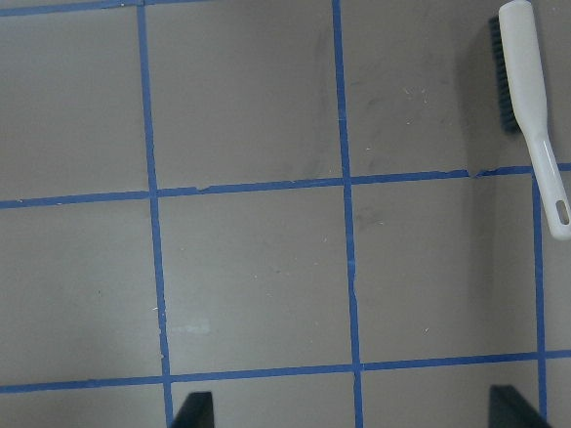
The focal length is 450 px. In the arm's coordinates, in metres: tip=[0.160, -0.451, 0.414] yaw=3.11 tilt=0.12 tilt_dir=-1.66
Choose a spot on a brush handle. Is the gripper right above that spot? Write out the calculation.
Brush handle: pixel (562, 229)
Going straight down, the gripper lands at: (325, 288)
Gap right in the picture ≈ 0.249 m
Gap up in the picture ≈ 0.065 m
Picture right, in the arm's axes = (cos(yaw), sin(yaw)) = (cos(3.11), sin(3.11)) = (-1.000, 0.032)
Picture up, in the arm's axes = (-sin(yaw), cos(yaw)) = (-0.032, -1.000)
Move = gap right × picture right + gap up × picture up = 0.249 × (-1.000, 0.032) + 0.065 × (-0.032, -1.000) = (-0.251, -0.057) m
Target = tip + move = (0.160, -0.451) + (-0.251, -0.057) = (-0.091, -0.508) m
Distance to move = √((-0.251)² + (-0.057)²) = 0.257 m
Lined up (within 0.02 m)? 0.257 ≥ 0.02, so no
